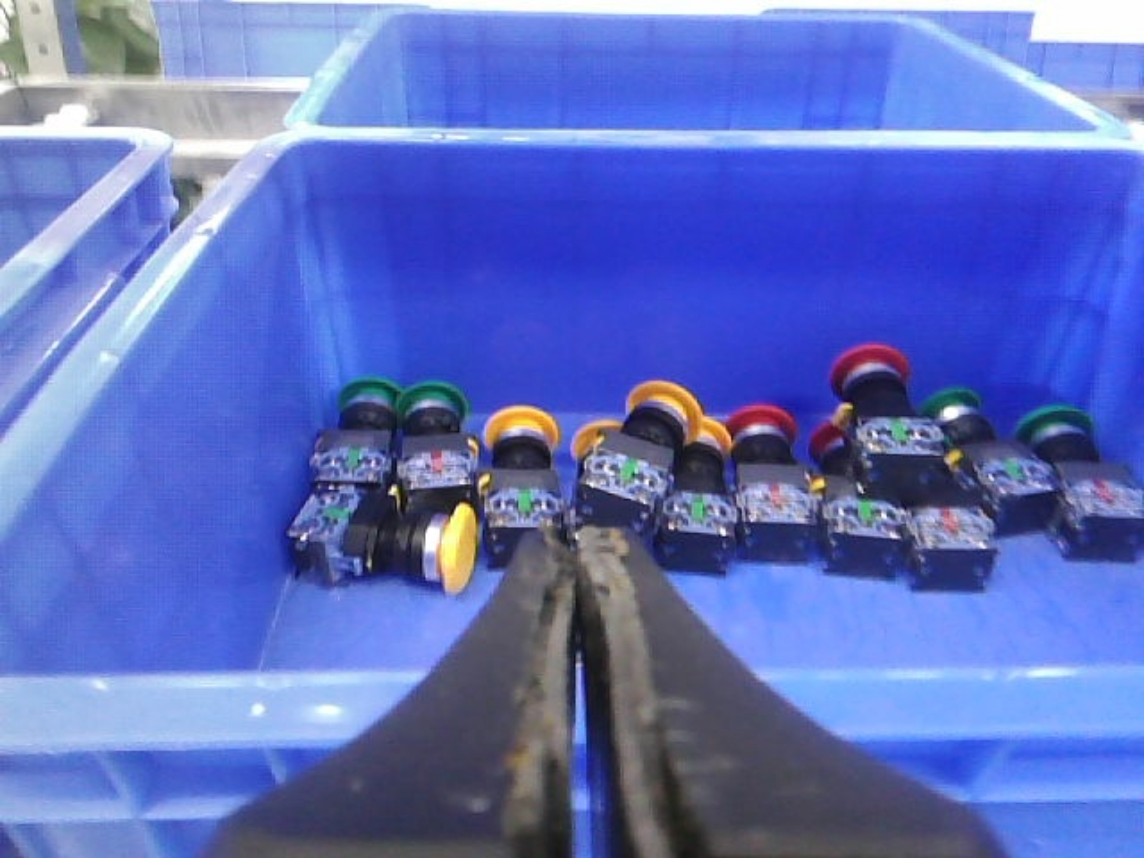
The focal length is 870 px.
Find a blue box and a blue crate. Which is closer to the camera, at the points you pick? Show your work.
Blue box: pixel (549, 269), depth ≈ 44.7 cm
Blue crate: pixel (415, 70), depth ≈ 70.2 cm
Compare the depths: 44.7 < 70.2
Closer: blue box
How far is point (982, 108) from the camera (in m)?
0.577
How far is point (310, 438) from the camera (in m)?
0.429
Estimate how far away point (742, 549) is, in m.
0.408
